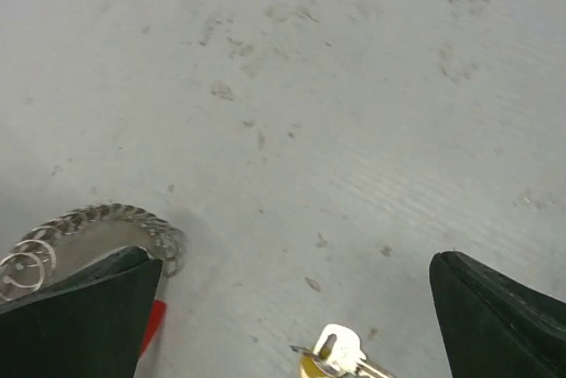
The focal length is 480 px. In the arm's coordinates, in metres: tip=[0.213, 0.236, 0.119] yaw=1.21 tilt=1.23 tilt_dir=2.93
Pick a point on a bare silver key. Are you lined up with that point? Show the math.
Bare silver key: pixel (344, 359)
Where the gripper would land if lowered vertically: (379, 295)
Offset right in the image ≈ -0.019 m
Offset up in the image ≈ -0.031 m
Image right, in the arm's axes = (cos(yaw), sin(yaw)) = (cos(1.21), sin(1.21)) = (0.353, 0.936)
Image up, in the arm's axes = (-sin(yaw), cos(yaw)) = (-0.936, 0.353)
Move = offset right × image right + offset up × image up = -0.019 × (0.353, 0.936) + (-0.031) × (-0.936, 0.353) = (0.022, -0.029) m
New position = tip + move = (0.213, 0.236) + (0.022, -0.029) = (0.235, 0.207) m
Distance to move = √(0.022² + (-0.029)²) = 0.036 m
Lined up (within 0.02 m)? 0.036 ≥ 0.02, so no
